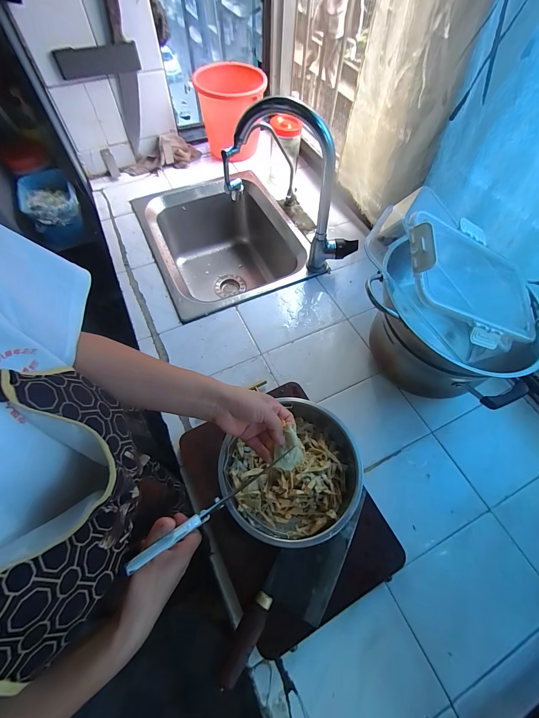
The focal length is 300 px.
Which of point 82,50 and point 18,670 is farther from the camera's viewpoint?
point 82,50

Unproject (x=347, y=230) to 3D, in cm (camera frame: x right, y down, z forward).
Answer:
(22.5, -37.0, 87.2)

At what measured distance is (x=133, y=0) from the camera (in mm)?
702

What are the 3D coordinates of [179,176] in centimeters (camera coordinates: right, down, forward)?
(-29.4, -59.6, 98.9)

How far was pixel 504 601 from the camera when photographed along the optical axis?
46.1 centimetres

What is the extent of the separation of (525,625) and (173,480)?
0.566 metres

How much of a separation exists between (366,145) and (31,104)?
106.8 centimetres

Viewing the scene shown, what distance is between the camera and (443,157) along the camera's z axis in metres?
0.586

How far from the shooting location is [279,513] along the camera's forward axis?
48.0cm

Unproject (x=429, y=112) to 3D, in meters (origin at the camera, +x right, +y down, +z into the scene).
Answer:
(0.294, -0.453, 0.556)

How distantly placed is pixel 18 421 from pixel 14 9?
942 millimetres

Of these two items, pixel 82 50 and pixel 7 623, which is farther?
pixel 82 50

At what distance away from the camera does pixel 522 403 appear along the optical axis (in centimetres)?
60.0

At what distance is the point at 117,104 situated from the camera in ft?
2.753

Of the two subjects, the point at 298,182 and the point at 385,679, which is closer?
the point at 385,679

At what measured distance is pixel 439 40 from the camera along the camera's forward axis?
493mm

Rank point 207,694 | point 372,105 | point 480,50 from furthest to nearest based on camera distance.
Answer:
point 207,694, point 372,105, point 480,50

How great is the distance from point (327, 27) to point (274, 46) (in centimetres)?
26.1

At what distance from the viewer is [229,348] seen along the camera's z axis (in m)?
0.670

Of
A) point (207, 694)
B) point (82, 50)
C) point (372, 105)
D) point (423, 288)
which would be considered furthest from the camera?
point (207, 694)

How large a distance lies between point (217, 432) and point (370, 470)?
28.6 centimetres

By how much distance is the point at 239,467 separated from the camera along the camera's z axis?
1.665 feet

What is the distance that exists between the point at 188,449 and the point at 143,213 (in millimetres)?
685
